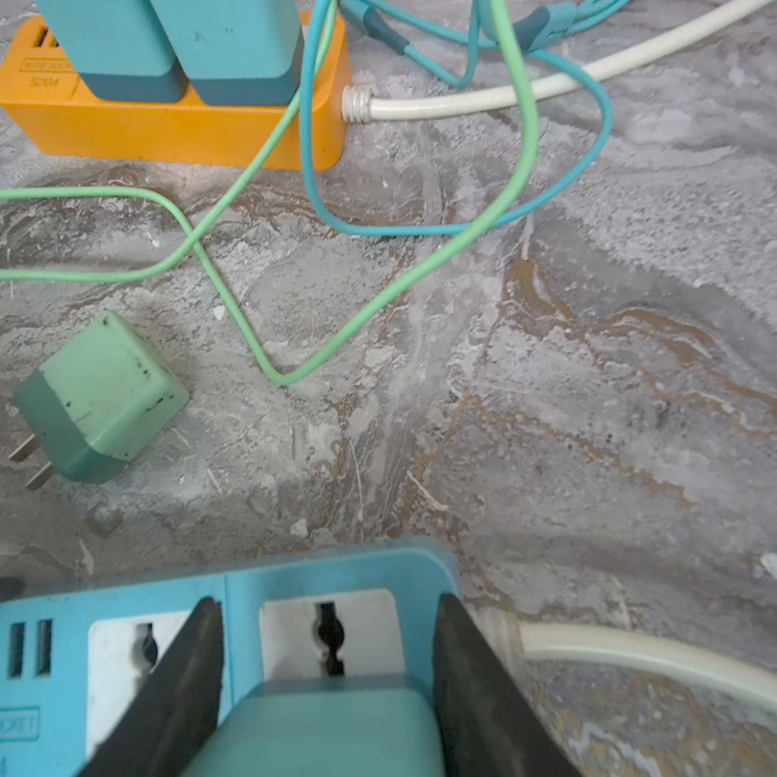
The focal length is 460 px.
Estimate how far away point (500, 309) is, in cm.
17.2
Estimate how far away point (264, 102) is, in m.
0.17
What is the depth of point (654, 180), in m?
0.18
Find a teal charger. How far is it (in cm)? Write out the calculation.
Location: (323, 731)
Opposite edges: (220, 725), (437, 725)
Apparent size = 437 - 220 = 217 px
Real size ≈ 3.7 cm
Distance = focal length * real size / apparent size = 460 * 3.7 / 217 = 7.8 cm
